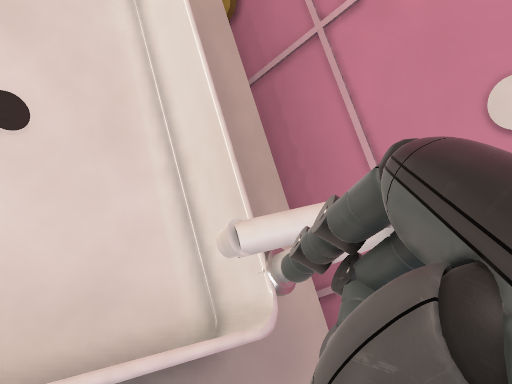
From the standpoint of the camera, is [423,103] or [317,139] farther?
[317,139]

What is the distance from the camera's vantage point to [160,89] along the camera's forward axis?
77.2cm

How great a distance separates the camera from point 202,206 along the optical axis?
0.69 m

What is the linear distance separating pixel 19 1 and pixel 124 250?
0.38 metres

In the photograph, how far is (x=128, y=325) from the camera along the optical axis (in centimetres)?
56.8

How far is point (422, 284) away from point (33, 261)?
517 mm

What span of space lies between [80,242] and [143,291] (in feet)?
0.33

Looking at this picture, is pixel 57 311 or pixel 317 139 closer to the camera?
pixel 57 311

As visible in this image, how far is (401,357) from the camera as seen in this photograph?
83mm

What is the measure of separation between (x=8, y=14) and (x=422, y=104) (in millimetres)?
752

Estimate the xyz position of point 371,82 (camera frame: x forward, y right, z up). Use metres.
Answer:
(1.043, 0.256, 0.243)

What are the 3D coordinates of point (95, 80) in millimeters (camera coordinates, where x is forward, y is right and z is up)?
(691, -236, 164)

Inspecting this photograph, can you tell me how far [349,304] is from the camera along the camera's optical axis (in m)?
0.17

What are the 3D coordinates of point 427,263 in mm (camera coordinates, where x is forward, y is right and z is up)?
(110, 40, -17)

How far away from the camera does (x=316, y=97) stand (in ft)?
3.74

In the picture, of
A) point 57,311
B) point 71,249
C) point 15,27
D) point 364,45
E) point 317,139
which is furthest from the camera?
point 317,139

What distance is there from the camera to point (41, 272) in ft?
1.71

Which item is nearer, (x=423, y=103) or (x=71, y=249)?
(x=71, y=249)

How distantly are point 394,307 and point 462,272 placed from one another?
0.01 metres

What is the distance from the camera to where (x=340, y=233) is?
181 millimetres

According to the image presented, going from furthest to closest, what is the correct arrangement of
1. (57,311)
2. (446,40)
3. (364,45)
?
(364,45)
(446,40)
(57,311)

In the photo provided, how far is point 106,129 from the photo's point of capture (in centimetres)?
66.8

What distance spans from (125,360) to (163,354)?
0.370 feet
